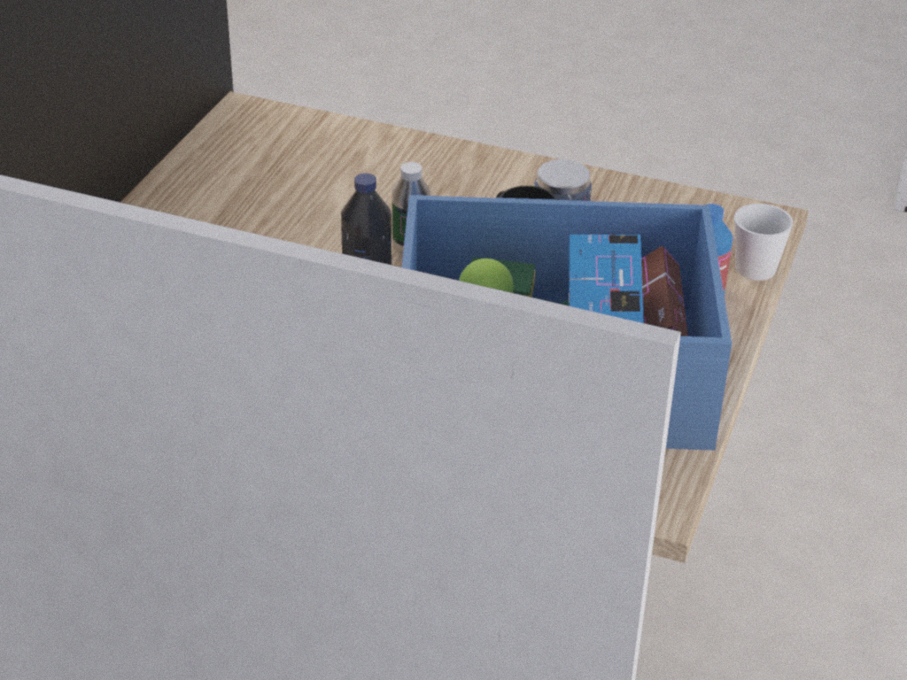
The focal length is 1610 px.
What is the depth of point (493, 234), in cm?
217.0
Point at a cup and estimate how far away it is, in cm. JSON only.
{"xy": [760, 239], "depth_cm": 224.3}
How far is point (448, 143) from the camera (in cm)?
258.3
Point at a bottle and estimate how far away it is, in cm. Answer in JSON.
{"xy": [367, 223], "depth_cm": 216.6}
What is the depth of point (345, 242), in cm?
219.7
